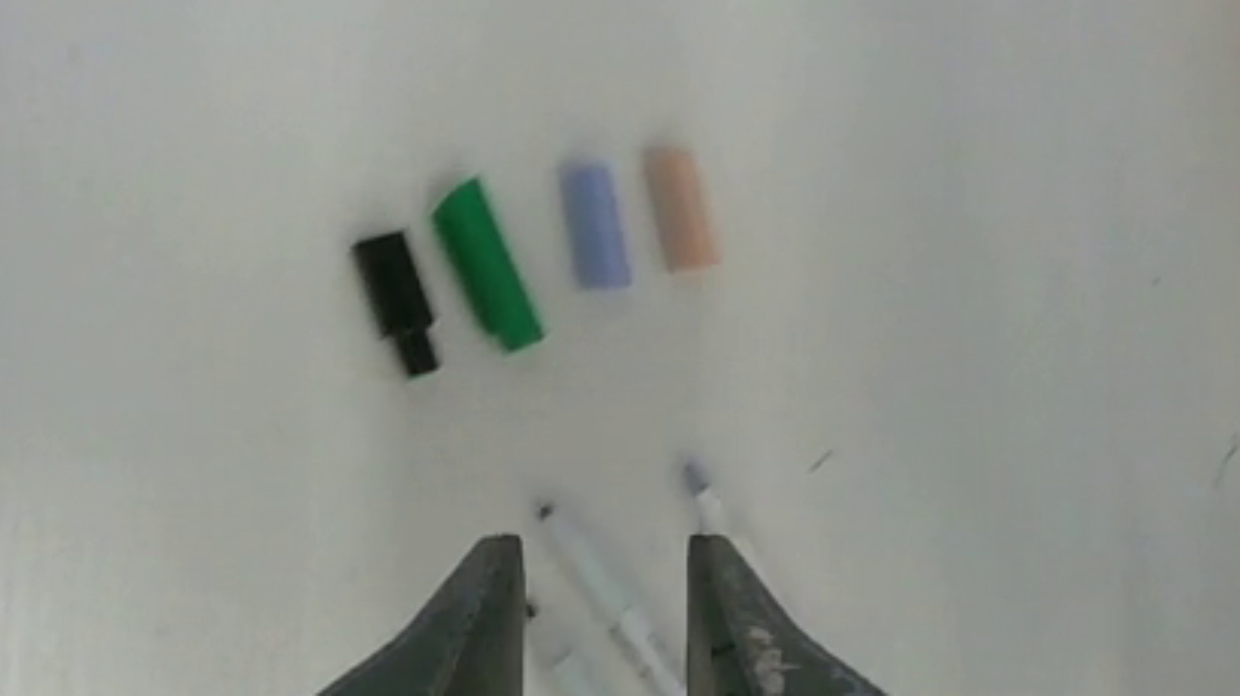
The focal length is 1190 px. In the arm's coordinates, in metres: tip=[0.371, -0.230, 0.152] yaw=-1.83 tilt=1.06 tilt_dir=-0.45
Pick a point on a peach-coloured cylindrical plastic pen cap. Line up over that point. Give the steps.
Peach-coloured cylindrical plastic pen cap: at (673, 174)
Spot straight below the gripper: (423, 572)
Gap right in the image ≈ 0.059 m
Gap up in the image ≈ 0.100 m
Image right, in the arm's axes = (cos(yaw), sin(yaw)) = (cos(-1.83), sin(-1.83)) = (-0.256, -0.967)
Image up, in the arm's axes = (-sin(yaw), cos(yaw)) = (0.967, -0.256)
Move = gap right × image right + gap up × image up = 0.059 × (-0.256, -0.967) + 0.100 × (0.967, -0.256) = (0.082, -0.083) m
New position = tip + move = (0.371, -0.230) + (0.082, -0.083) = (0.453, -0.313) m
Length of the move = √(0.082² + (-0.083)²) = 0.117 m
Already lined up (within 0.02 m)? 0.117 ≥ 0.02, so no
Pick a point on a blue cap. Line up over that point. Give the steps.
Blue cap: at (597, 244)
Spot straight below the gripper: (423, 572)
Gap right in the image ≈ 0.040 m
Gap up in the image ≈ 0.080 m
Image right, in the arm's axes = (cos(yaw), sin(yaw)) = (cos(-1.83), sin(-1.83)) = (-0.256, -0.967)
Image up, in the arm's axes = (-sin(yaw), cos(yaw)) = (0.967, -0.256)
Move = gap right × image right + gap up × image up = 0.040 × (-0.256, -0.967) + 0.080 × (0.967, -0.256) = (0.067, -0.059) m
New position = tip + move = (0.371, -0.230) + (0.067, -0.059) = (0.438, -0.289) m
Length of the move = √(0.067² + (-0.059)²) = 0.089 m
Already lined up (within 0.02 m)? 0.089 ≥ 0.02, so no
